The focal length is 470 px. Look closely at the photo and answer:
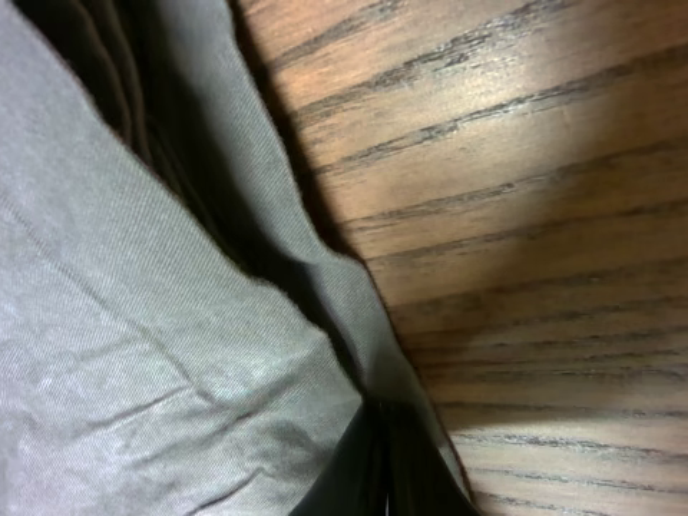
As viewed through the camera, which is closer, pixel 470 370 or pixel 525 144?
pixel 525 144

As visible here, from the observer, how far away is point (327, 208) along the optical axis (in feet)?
0.263

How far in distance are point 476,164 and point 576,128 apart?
14mm

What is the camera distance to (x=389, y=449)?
7.3 centimetres

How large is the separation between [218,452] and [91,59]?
0.085 meters

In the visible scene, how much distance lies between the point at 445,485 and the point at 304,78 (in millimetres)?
61

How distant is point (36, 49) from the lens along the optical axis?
0.077 m

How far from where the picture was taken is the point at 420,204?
0.072 meters

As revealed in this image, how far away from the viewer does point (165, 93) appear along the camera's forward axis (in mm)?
79

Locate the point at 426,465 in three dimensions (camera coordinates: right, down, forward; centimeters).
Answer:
(1.2, 2.9, 6.5)

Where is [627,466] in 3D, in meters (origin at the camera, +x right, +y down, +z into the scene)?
(0.050, 0.037, 0.078)

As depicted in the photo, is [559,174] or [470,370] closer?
[559,174]

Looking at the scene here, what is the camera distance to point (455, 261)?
0.244 feet

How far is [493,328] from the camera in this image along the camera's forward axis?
0.077 metres

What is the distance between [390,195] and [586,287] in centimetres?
3.3

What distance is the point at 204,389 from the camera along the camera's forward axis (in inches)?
4.02
